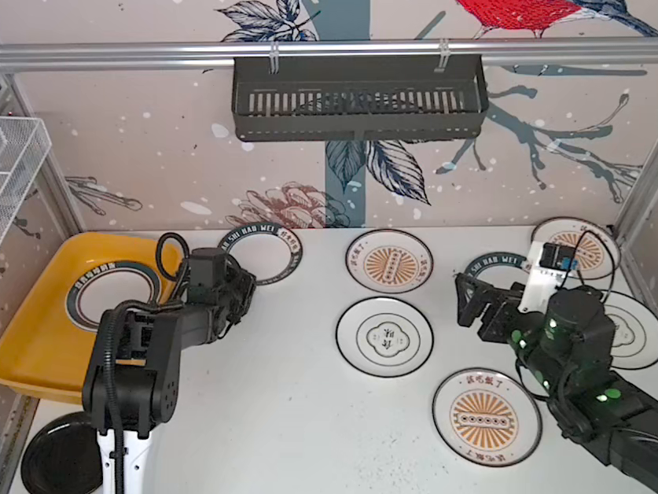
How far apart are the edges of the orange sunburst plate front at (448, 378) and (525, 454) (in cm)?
16.7
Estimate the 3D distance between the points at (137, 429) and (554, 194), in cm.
96.6
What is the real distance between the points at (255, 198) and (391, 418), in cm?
54.4
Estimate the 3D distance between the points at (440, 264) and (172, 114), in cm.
59.9
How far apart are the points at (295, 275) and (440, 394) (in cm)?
37.3
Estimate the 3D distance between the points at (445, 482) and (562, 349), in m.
0.370
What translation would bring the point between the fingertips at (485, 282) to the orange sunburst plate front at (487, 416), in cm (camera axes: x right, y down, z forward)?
4.4, 22.3, 14.4
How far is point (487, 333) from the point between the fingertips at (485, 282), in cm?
11.1
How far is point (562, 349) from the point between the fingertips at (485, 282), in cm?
20.9
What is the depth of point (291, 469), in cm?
89.9
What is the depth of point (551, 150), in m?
1.129
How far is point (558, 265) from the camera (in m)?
0.681
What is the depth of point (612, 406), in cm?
59.0
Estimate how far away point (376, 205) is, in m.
1.224
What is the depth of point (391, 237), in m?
1.221
